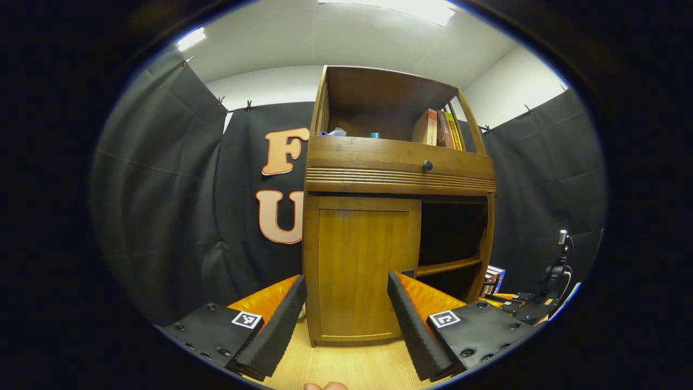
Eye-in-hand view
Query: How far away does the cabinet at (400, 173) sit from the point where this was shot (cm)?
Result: 38.8 cm.
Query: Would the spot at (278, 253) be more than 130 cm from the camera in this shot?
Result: No.
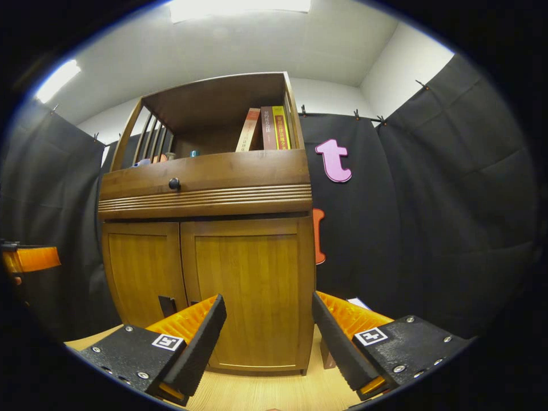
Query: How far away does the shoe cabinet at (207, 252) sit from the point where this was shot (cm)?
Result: 35.8 cm.
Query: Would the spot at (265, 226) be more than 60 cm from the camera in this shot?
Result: No.
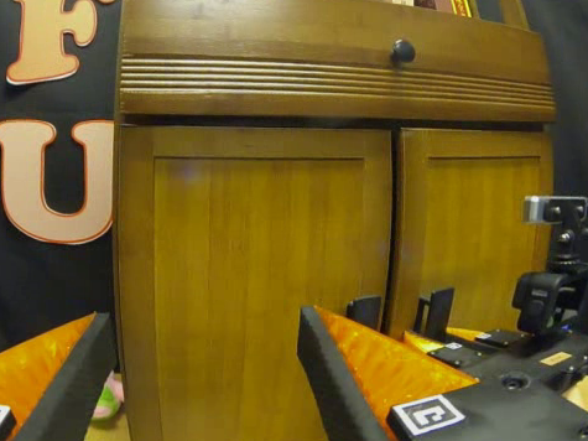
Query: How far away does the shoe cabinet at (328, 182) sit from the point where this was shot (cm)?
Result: 39.7 cm.
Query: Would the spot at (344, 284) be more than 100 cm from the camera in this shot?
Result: No.
